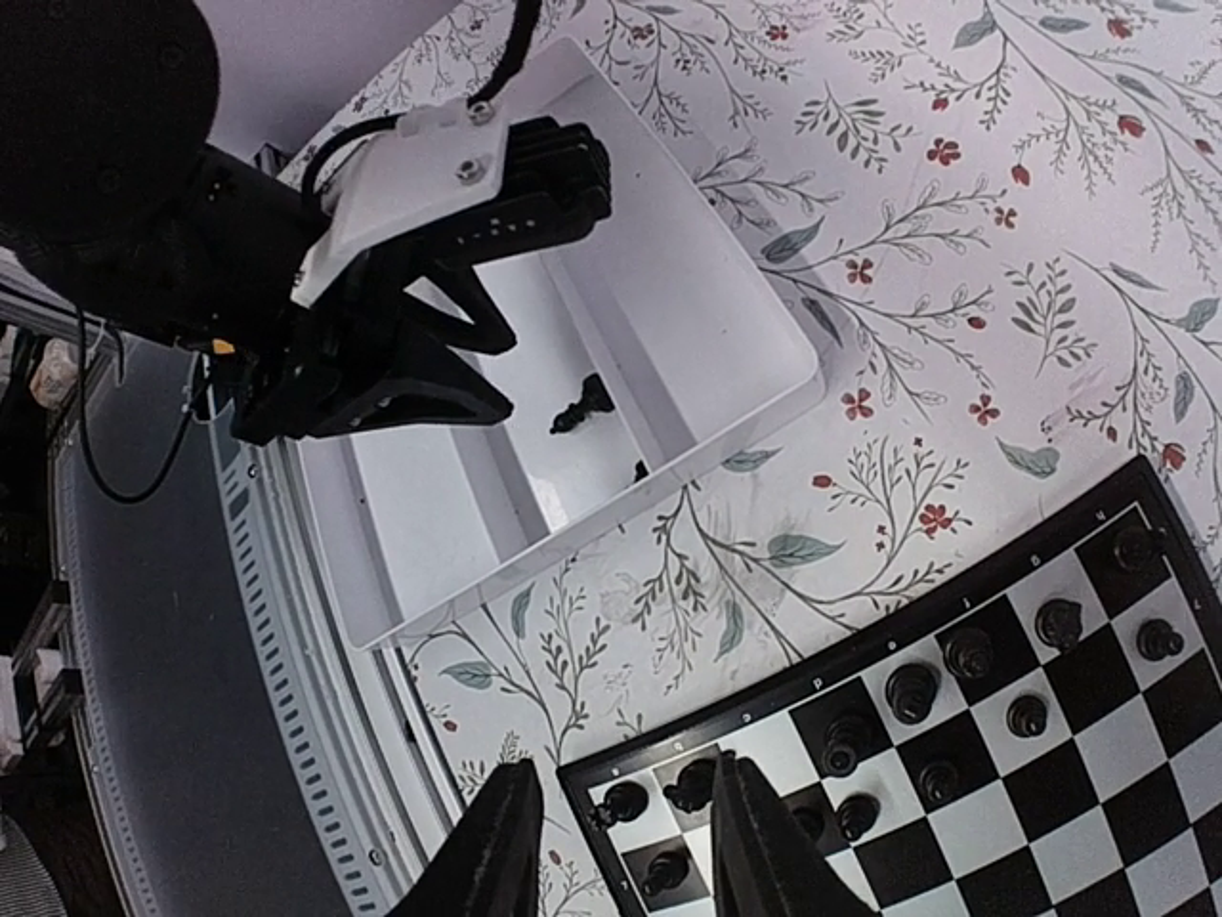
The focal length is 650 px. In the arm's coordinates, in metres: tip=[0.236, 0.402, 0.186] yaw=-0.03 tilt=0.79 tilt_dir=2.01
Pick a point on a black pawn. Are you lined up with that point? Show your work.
Black pawn: pixel (969, 648)
Going straight down, the gripper lands at: (794, 679)
Error right in the image ≈ 0.068 m
Error up in the image ≈ 0.007 m
Image right, in the arm's axes = (cos(yaw), sin(yaw)) = (cos(-0.03), sin(-0.03)) = (1.000, -0.030)
Image up, in the arm's axes = (-sin(yaw), cos(yaw)) = (0.030, 1.000)
Move = error right × image right + error up × image up = 0.068 × (1.000, -0.030) + 0.007 × (0.030, 1.000) = (0.068, 0.005) m
Target = tip + move = (0.236, 0.402) + (0.068, 0.005) = (0.304, 0.407) m
Length of the move = √(0.068² + 0.005²) = 0.068 m
Lined up (within 0.02 m)? 0.068 ≥ 0.02, so no
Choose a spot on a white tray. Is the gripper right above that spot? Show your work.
White tray: pixel (440, 516)
Going straight down, the gripper lands at: (794, 679)
Error right in the image ≈ -0.184 m
Error up in the image ≈ 0.082 m
Image right, in the arm's axes = (cos(yaw), sin(yaw)) = (cos(-0.03), sin(-0.03)) = (1.000, -0.030)
Image up, in the arm's axes = (-sin(yaw), cos(yaw)) = (0.030, 1.000)
Move = error right × image right + error up × image up = -0.184 × (1.000, -0.030) + 0.082 × (0.030, 1.000) = (-0.182, 0.088) m
Target = tip + move = (0.236, 0.402) + (-0.182, 0.088) = (0.054, 0.490) m
Length of the move = √((-0.182)² + 0.088²) = 0.202 m
Lined up (within 0.02 m)? 0.202 ≥ 0.02, so no
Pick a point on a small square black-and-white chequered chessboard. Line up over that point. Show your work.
Small square black-and-white chequered chessboard: pixel (1089, 820)
Going straight down, the gripper lands at: (794, 679)
Error right in the image ≈ 0.117 m
Error up in the image ≈ -0.068 m
Image right, in the arm's axes = (cos(yaw), sin(yaw)) = (cos(-0.03), sin(-0.03)) = (1.000, -0.030)
Image up, in the arm's axes = (-sin(yaw), cos(yaw)) = (0.030, 1.000)
Move = error right × image right + error up × image up = 0.117 × (1.000, -0.030) + (-0.068) × (0.030, 1.000) = (0.115, -0.072) m
Target = tip + move = (0.236, 0.402) + (0.115, -0.072) = (0.351, 0.330) m
Length of the move = √(0.115² + (-0.072)²) = 0.136 m
Lined up already (within 0.02 m)? 0.136 ≥ 0.02, so no
